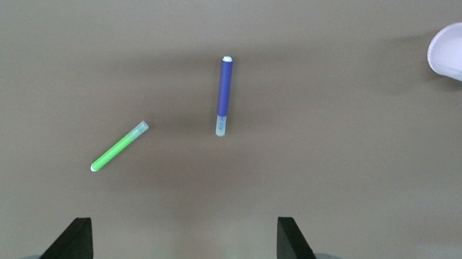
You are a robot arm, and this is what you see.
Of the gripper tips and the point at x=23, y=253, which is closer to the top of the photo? The gripper tips.
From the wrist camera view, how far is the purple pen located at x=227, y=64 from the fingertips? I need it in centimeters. Around 34.1 centimeters.
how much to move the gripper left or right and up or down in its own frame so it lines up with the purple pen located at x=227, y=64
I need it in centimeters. Right by 4.3 centimeters and up by 9.8 centimeters.
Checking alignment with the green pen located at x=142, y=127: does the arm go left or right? Left.
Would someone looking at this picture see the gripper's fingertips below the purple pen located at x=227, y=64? Yes.
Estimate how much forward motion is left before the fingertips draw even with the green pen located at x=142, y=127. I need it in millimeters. Around 358 millimeters.
